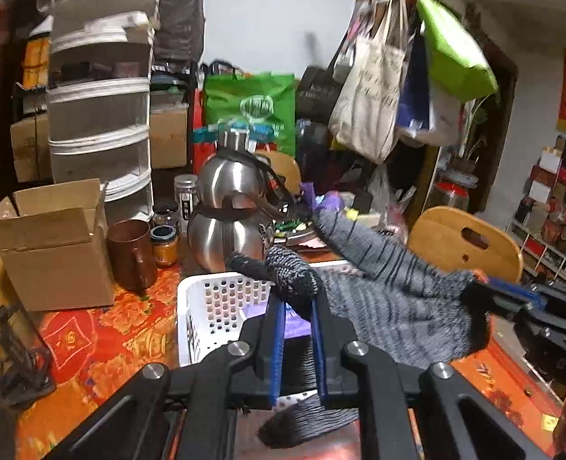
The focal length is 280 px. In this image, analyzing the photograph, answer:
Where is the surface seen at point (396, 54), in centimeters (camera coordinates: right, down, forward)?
(34.3, -54.0, 67.8)

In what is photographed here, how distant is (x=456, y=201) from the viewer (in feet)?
6.67

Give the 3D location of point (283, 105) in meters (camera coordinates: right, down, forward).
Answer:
(-0.001, -0.508, 1.056)

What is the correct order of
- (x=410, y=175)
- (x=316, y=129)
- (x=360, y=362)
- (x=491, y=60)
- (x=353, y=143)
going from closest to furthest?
(x=360, y=362), (x=353, y=143), (x=410, y=175), (x=316, y=129), (x=491, y=60)

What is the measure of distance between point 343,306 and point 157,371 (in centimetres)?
11.0

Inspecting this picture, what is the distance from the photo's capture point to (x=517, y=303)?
126mm

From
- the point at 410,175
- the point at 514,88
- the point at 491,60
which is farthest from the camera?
the point at 514,88

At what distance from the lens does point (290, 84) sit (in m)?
1.03

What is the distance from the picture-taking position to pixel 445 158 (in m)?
2.13

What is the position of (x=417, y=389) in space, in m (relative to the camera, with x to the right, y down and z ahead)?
(0.039, 0.047, 0.065)

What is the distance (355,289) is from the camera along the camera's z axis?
0.16 meters

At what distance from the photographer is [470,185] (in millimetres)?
1881

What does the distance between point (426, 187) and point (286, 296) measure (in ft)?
8.25

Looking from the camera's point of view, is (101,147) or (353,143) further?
(353,143)

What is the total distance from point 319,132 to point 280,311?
1.19 metres

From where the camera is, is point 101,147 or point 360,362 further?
point 101,147

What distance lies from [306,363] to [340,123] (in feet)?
2.79

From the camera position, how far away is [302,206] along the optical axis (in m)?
0.73

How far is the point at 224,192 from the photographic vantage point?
443 mm

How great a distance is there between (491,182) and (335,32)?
266.6 centimetres

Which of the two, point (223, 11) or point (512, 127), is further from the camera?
point (512, 127)

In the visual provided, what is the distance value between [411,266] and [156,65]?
0.98 metres

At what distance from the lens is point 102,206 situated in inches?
16.23
